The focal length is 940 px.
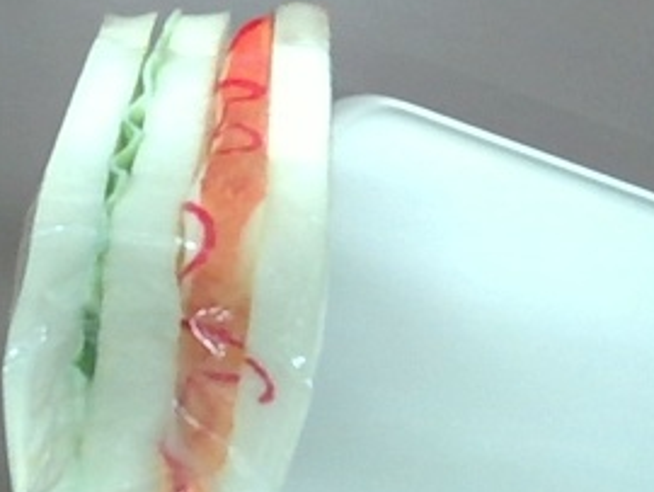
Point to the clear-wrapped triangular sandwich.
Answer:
[175, 355]

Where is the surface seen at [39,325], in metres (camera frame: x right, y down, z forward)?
(-0.041, 0.011, 0.131)

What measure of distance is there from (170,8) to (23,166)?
90mm

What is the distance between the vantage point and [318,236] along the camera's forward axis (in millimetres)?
147

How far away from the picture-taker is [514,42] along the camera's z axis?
39.5 cm

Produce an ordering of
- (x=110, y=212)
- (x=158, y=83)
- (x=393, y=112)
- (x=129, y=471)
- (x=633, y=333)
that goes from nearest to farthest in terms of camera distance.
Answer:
(x=129, y=471) → (x=110, y=212) → (x=158, y=83) → (x=393, y=112) → (x=633, y=333)

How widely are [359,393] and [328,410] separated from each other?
0.051ft

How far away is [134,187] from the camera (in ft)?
0.471

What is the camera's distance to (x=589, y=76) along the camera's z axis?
15.74 inches

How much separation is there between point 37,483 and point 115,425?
13 millimetres

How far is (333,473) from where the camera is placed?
0.418 m

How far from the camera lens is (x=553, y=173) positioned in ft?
1.325

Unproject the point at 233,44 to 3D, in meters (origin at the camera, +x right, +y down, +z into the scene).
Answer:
(-0.018, -0.037, 0.174)

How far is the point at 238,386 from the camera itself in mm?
129

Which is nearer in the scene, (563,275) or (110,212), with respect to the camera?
(110,212)

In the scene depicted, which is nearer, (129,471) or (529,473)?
(129,471)

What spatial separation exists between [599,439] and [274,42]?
1.012 feet

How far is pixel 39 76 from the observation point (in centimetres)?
37.7
